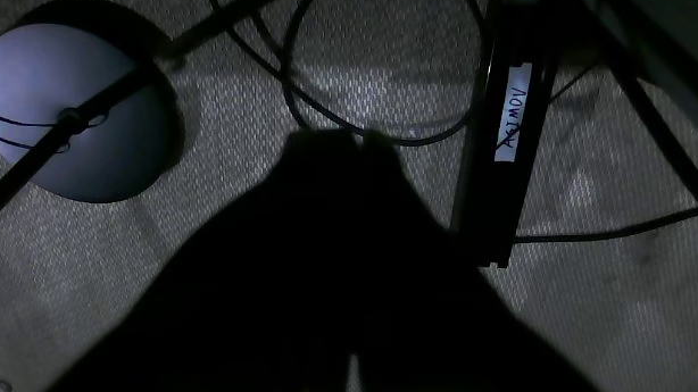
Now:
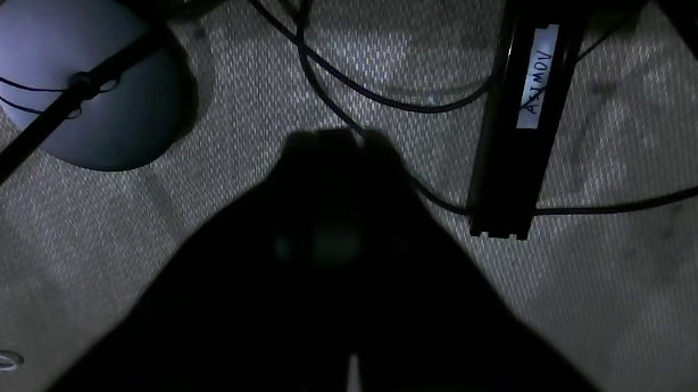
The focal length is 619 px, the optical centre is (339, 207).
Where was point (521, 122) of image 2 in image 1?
[498, 155]
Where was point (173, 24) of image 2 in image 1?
[160, 61]
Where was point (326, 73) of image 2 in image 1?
[310, 107]
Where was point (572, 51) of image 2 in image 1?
[545, 89]
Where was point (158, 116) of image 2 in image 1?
[146, 148]
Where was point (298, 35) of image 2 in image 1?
[281, 71]
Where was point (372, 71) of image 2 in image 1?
[354, 105]
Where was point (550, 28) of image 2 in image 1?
[524, 67]
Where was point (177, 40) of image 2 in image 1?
[164, 76]
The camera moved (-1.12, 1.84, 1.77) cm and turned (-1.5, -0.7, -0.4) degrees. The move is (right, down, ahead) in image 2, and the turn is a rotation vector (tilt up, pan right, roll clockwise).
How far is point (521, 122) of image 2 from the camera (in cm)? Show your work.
In image 1: (498, 155)
Lens distortion: small
Without the rotation = (498, 155) rotated by (1.5, 0.7, 0.4) degrees = (507, 140)
Parallax in y = 140 - 122 = 18 px
Pixels from centre = 140 - 207 = -67 px
Depth = (focal length × move down - pixels from centre × move ahead) / parallax = (619 × 1.84 - (-67) × 1.77) / 18 = (1138.96 - (-118.59)) / 18 = 1257.55 / 18 = 69.9 cm
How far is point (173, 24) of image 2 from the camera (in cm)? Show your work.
In image 1: (160, 61)
Lens distortion: small
Without the rotation = (160, 61) rotated by (1.5, 0.7, 0.4) degrees = (168, 43)
Parallax in y = 43 - 24 = 19 px
Pixels from centre = 43 - 207 = -164 px
Depth = (focal length × move down - pixels from centre × move ahead) / parallax = (619 × 1.84 - (-164) × 1.77) / 19 = (1138.96 - (-290.28)) / 19 = 1429.24 / 19 = 75.2 cm
